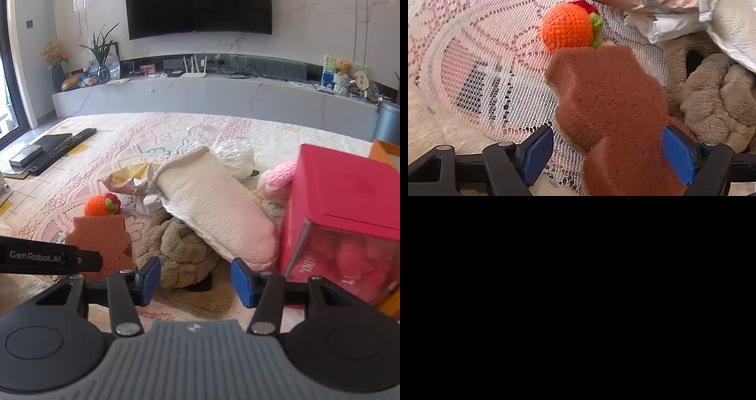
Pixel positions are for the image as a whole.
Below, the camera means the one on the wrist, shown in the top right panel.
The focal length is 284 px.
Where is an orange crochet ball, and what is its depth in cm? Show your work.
Position in the image: (566, 31)
Endpoints: (540, 30), (603, 21)
Apparent size = sqrt((603 - 540)^2 + (30 - 21)^2) = 64 px
True size: about 4.7 cm
Depth = focal length * true size / apparent size = 284 * 4.7 / 64 = 20.9 cm
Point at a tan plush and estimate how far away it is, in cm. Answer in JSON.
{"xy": [716, 98], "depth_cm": 18.4}
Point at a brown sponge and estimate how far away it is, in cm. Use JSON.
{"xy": [606, 98], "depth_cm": 15.1}
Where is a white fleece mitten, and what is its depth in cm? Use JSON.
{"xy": [738, 31], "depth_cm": 18.8}
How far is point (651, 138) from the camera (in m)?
0.14
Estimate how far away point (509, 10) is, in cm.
23.5
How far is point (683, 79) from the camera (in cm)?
21.1
